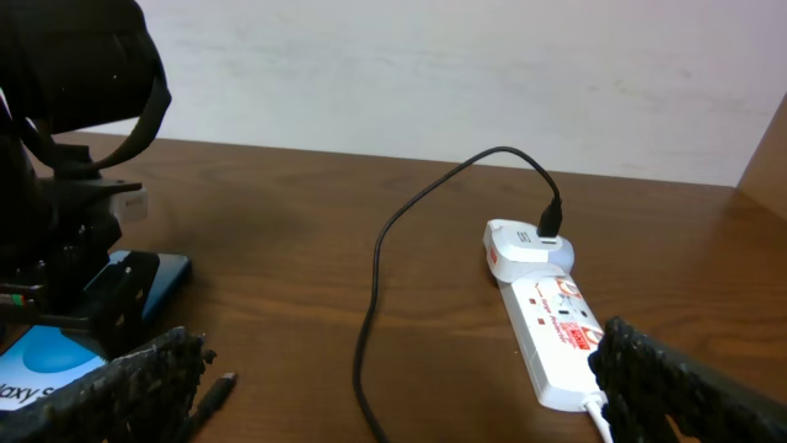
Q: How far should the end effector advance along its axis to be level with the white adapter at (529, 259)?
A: 22.7 centimeters
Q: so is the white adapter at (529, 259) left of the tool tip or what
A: nope
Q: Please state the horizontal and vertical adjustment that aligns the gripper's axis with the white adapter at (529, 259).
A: right by 11.9 centimeters, then down by 10.2 centimeters
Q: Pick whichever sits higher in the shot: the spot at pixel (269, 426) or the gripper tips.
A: the gripper tips
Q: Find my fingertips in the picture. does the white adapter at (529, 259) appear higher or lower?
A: higher
